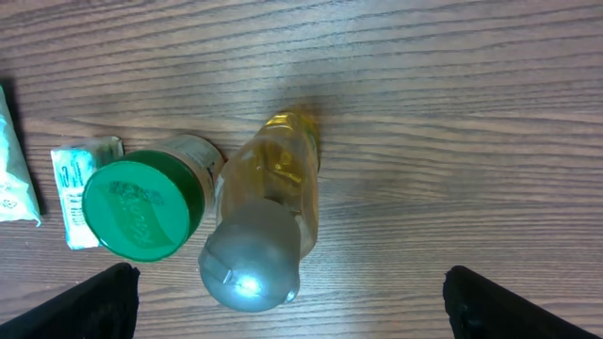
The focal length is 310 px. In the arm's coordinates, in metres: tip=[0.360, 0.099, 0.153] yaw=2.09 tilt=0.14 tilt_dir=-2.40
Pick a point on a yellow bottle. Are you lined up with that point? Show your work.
Yellow bottle: at (269, 207)
Where the gripper would land: (298, 280)
Offset right in the picture ≈ -0.010 m
Offset up in the picture ≈ 0.017 m
Picture right, in the arm's axes = (cos(yaw), sin(yaw)) = (cos(2.09), sin(2.09)) = (-0.496, 0.868)
Picture up, in the arm's axes = (-sin(yaw), cos(yaw)) = (-0.868, -0.496)
Move = offset right · picture right + offset up · picture up = -0.010 · (-0.496, 0.868) + 0.017 · (-0.868, -0.496) = (-0.010, -0.017) m
Goal = tip + move = (0.360, 0.099) + (-0.010, -0.017) = (0.350, 0.082) m
Distance to move = √((-0.010)² + (-0.017)²) = 0.01972 m
Lined up (within 0.02 m)? 0.01972 < 0.02, so yes
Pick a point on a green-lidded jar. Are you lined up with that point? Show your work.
Green-lidded jar: at (142, 207)
Where the gripper would land: (298, 280)
Offset right in the picture ≈ -0.093 m
Offset up in the picture ≈ -0.013 m (measured parallel to the ground, though from here the point appears above the landing spot)
Picture right, in the arm's axes = (cos(yaw), sin(yaw)) = (cos(2.09), sin(2.09)) = (-0.496, 0.868)
Picture up, in the arm's axes = (-sin(yaw), cos(yaw)) = (-0.868, -0.496)
Move = offset right · picture right + offset up · picture up = -0.093 · (-0.496, 0.868) + (-0.013) · (-0.868, -0.496) = (0.057, -0.074) m
Goal = tip + move = (0.360, 0.099) + (0.057, -0.074) = (0.417, 0.025) m
Distance to move = √(0.057² + (-0.074)²) = 0.093 m
Lined up (within 0.02 m)? 0.093 ≥ 0.02, so no
